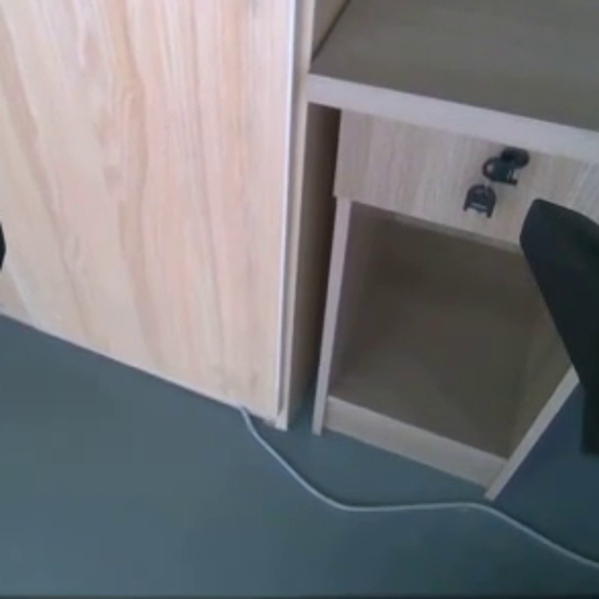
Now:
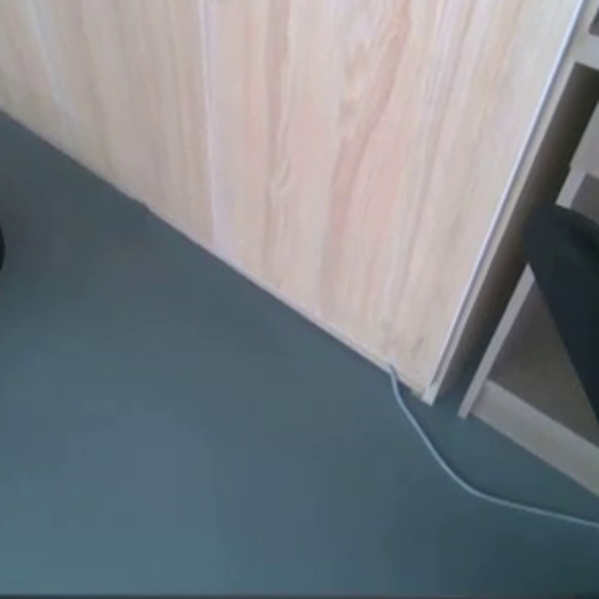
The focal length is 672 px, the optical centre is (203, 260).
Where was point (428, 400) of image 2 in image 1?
[282, 426]
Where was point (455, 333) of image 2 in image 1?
[283, 364]
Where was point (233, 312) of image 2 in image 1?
[70, 386]
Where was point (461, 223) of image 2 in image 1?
[254, 265]
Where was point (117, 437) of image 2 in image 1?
out of view
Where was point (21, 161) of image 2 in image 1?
out of view
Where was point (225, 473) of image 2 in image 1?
[94, 566]
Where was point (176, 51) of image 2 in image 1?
out of view
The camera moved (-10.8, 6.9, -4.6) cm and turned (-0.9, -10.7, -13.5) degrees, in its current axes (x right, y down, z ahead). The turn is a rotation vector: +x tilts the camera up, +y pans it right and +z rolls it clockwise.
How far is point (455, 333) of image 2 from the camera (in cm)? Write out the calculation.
Match in image 1: (283, 364)
Lens distortion: small
Without the rotation = (283, 364) rotated by (0.9, 10.7, 13.5) degrees = (386, 388)
Disparity in x = 386 − 455 = -69 px
Pixels from centre = 386 − 203 = 183 px
Depth = (focal length × move right − pixels from centre × move ahead) / disparity = (672 × (-10.8) − 183 × (-4.6)) / (-69) = (-7257.6 − (-841.8)) / (-69) = -6415.8 / (-69) = 93.0 cm
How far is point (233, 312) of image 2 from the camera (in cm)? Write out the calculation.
Match in image 1: (70, 386)
Lens distortion: small
Without the rotation = (70, 386) rotated by (0.9, 10.7, 13.5) degrees = (173, 353)
Disparity in x = 173 − 233 = -60 px
Pixels from centre = 173 − 203 = -30 px
Depth = (focal length × move right − pixels from centre × move ahead) / disparity = (672 × (-10.8) − (-30) × (-4.6)) / (-60) = (-7257.6 − 138) / (-60) = -7395.6 / (-60) = 123.3 cm
